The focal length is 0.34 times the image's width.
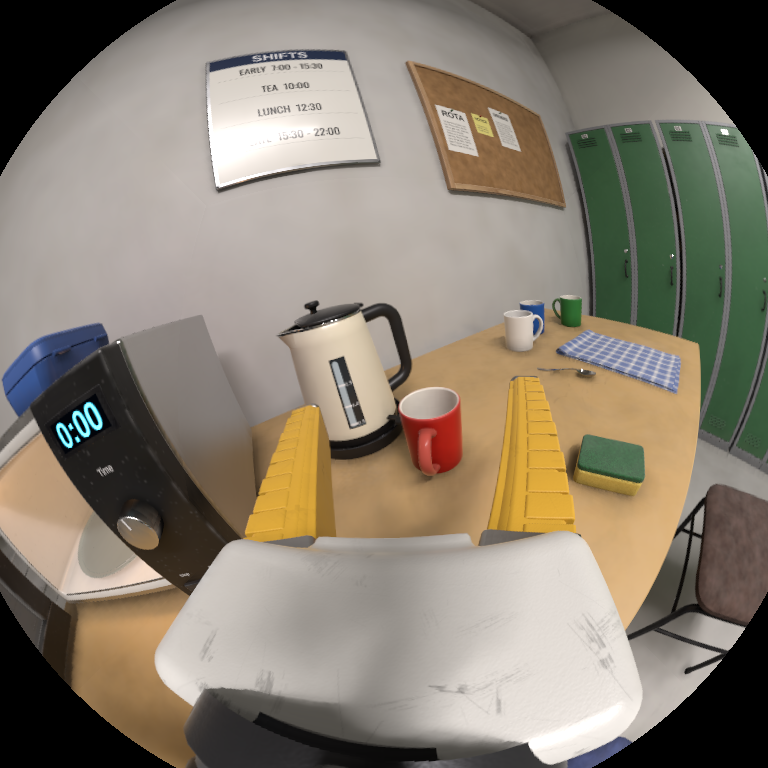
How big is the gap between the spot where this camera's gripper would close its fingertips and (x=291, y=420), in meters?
0.077

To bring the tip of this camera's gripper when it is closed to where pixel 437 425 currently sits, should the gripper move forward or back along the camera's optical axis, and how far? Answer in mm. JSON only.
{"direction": "forward", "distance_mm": 132}

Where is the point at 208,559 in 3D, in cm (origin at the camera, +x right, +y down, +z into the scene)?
(-16.9, 16.9, 17.3)

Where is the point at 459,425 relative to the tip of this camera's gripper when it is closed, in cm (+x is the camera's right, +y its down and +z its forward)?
(7.5, 3.5, 15.3)

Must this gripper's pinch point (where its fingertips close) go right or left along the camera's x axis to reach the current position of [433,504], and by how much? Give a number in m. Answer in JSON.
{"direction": "right", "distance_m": 0.041}

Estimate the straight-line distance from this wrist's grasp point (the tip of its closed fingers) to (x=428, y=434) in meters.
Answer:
0.131

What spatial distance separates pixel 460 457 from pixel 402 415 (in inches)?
4.21

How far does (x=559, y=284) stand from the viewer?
1.095 m

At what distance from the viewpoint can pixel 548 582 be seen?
28mm

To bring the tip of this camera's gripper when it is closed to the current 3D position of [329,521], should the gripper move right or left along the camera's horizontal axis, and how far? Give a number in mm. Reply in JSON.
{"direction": "left", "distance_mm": 41}

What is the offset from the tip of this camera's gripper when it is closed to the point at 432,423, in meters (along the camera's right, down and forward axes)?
(0.036, 0.029, 0.131)

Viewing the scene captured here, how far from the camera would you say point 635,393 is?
1.127 feet

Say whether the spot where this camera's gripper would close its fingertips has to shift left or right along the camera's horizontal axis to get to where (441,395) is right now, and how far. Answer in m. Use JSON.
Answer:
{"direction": "right", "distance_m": 0.060}

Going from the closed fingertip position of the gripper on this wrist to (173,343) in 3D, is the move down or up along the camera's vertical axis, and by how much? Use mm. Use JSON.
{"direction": "up", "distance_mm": 65}

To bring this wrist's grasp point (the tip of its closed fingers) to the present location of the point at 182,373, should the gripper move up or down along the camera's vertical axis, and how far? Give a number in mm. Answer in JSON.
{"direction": "up", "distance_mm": 29}

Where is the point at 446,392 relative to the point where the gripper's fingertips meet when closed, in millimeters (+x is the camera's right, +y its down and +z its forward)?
(65, -5, 184)

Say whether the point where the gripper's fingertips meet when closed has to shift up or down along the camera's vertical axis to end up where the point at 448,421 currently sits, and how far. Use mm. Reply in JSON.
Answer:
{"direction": "down", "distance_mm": 27}

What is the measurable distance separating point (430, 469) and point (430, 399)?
0.371 ft

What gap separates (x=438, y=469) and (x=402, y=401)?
0.102 m

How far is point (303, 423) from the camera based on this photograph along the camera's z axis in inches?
5.56
